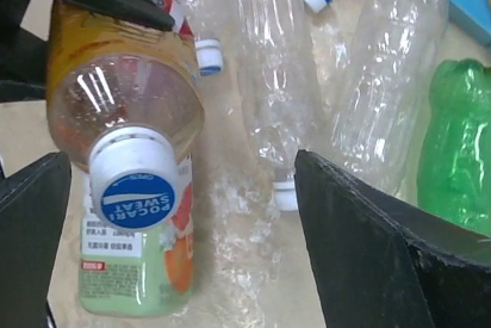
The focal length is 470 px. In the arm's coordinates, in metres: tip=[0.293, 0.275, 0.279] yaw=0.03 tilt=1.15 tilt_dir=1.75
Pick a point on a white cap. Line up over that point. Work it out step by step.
White cap: at (136, 193)
Where the gripper would land: (186, 165)
Offset right in the image: about -0.015 m
Offset up in the image: about -0.010 m
Image right, in the arm's axes = (cos(yaw), sin(yaw)) = (cos(0.03), sin(0.03)) = (1.000, 0.030)
Image up, in the arm's axes = (-sin(yaw), cos(yaw)) = (-0.030, 1.000)
Move = offset right * image right + offset up * image up = -0.015 * (1.000, 0.030) + (-0.010) * (-0.030, 1.000) = (-0.015, -0.010) m
Goal = tip + move = (0.293, 0.275) + (-0.015, -0.010) = (0.278, 0.265) m
Distance to move = sqrt((-0.015)^2 + (-0.010)^2) = 0.018 m
Already lined up (within 0.02 m)? 0.018 < 0.02, so yes
